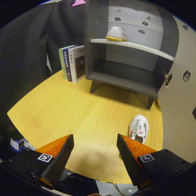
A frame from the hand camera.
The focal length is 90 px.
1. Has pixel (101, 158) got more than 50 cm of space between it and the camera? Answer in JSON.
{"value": false}
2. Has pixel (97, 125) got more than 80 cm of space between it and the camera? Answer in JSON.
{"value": false}
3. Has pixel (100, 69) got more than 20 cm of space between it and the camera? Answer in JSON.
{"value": true}
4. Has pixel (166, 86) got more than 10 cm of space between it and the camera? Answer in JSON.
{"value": true}
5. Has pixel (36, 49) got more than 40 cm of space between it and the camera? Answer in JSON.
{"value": true}
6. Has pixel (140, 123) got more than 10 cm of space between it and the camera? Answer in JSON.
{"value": true}
